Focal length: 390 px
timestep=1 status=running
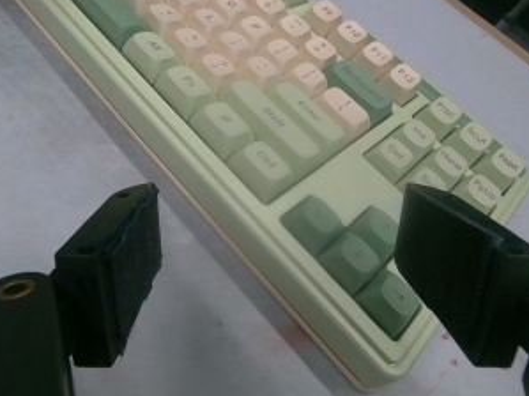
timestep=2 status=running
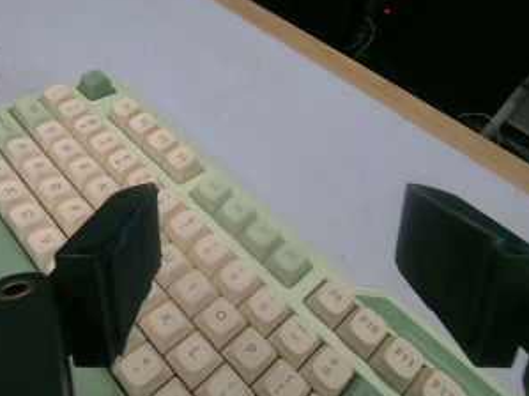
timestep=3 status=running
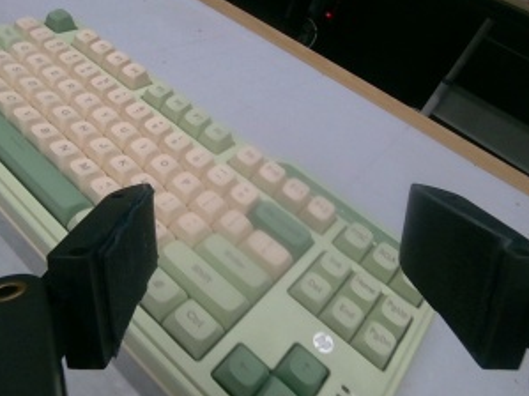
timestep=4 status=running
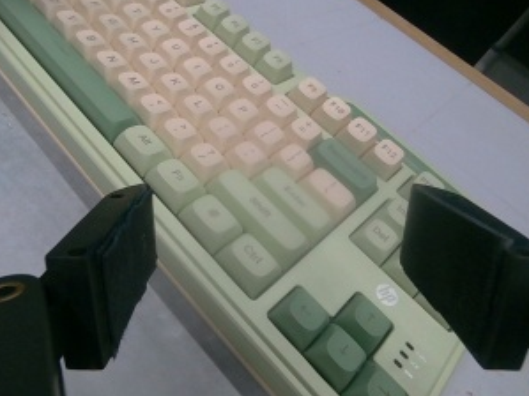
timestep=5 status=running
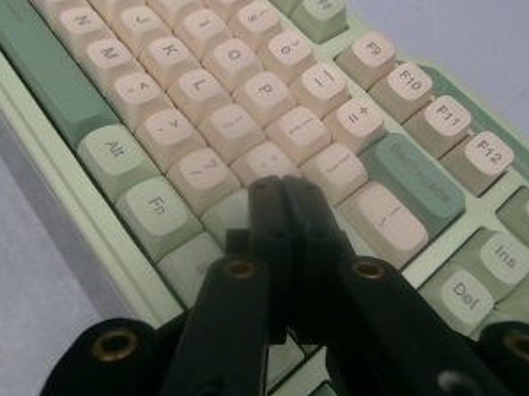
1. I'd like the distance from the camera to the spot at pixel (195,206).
4.6 inches
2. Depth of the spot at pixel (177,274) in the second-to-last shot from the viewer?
6.1 inches
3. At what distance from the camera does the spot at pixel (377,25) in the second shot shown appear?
68.0 inches
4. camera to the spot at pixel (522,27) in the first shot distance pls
54.6 inches
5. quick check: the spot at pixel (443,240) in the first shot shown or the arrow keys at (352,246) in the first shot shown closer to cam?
The spot at pixel (443,240) in the first shot shown
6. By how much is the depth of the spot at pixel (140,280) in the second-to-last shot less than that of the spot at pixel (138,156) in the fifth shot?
1.2 inches
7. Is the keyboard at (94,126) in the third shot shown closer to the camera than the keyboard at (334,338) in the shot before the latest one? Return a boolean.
False
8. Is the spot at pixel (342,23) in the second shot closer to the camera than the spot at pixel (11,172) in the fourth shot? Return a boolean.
False
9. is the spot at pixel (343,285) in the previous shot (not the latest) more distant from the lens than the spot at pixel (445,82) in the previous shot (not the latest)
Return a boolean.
False
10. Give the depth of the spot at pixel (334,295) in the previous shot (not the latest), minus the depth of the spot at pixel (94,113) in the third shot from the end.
-3.2 inches
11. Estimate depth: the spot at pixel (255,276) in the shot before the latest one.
5.8 inches
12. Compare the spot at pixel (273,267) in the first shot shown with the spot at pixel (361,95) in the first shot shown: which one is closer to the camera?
The spot at pixel (273,267) in the first shot shown
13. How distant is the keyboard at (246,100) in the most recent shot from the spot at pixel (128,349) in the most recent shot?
3.9 inches
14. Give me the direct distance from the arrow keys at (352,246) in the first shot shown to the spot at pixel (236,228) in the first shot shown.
1.7 inches
